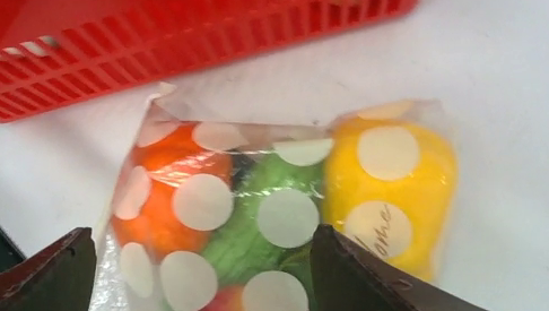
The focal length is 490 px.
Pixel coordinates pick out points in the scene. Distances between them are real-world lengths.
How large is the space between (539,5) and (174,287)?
333 mm

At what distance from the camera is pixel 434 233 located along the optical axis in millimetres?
243

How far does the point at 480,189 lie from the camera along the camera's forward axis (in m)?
0.344

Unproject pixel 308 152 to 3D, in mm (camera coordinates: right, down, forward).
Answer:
(15, -2, 244)

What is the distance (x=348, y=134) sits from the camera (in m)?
0.249

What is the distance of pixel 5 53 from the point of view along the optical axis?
30.4cm

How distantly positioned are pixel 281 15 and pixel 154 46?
91 mm

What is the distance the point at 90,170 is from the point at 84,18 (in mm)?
147

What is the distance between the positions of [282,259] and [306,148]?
0.056 meters

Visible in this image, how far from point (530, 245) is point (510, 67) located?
12.6 cm

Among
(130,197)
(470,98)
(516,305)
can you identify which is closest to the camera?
(130,197)

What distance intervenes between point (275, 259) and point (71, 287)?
0.122 meters

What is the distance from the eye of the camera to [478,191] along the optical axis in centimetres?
34.3

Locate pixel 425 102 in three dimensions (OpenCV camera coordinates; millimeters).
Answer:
(105, -38, 371)

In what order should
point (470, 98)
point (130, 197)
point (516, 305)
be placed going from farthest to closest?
point (470, 98)
point (516, 305)
point (130, 197)

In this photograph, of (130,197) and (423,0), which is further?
(423,0)

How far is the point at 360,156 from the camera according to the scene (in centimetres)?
24.4

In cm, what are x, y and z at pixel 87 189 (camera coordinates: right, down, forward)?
(-15.6, 2.7, 38.5)

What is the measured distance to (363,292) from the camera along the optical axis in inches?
4.07

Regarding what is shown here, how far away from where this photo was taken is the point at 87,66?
1.131ft

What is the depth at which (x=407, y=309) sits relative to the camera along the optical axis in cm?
8.7

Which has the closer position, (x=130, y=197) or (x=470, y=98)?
(x=130, y=197)
